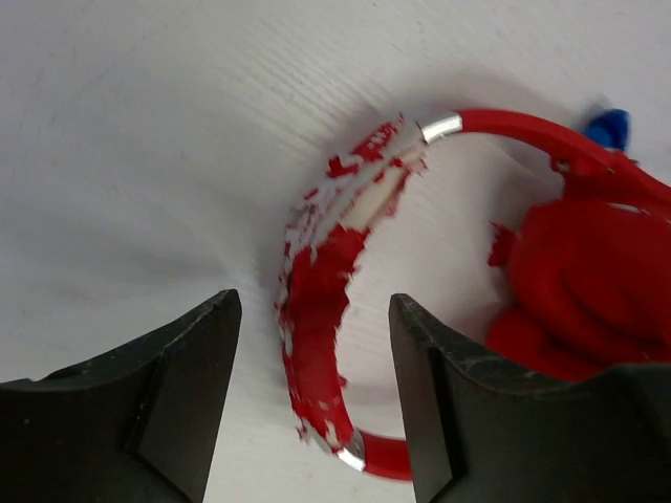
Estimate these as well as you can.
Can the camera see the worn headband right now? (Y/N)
Y
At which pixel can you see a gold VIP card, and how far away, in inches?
The camera can't see the gold VIP card from here.
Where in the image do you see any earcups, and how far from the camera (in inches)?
(582, 288), 6.7 inches
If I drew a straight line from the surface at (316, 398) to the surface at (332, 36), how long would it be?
5.1 inches
